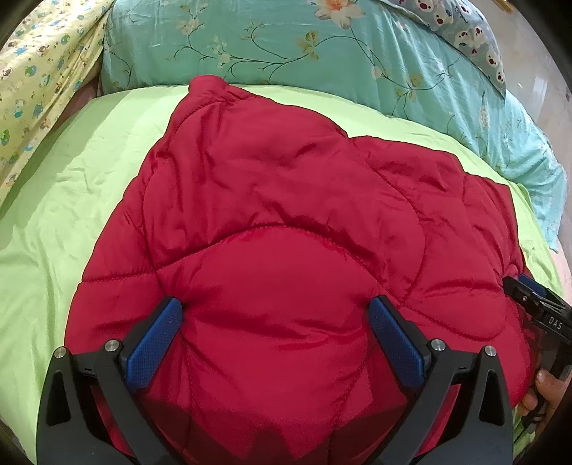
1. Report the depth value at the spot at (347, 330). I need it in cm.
9.4 cm
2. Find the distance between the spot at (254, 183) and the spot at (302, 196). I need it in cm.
2.6 cm
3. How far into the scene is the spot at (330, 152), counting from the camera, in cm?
13.0 cm
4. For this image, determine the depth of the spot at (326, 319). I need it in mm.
92 mm
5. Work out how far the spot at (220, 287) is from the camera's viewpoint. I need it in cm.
9.1 cm
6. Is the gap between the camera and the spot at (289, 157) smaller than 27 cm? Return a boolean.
true
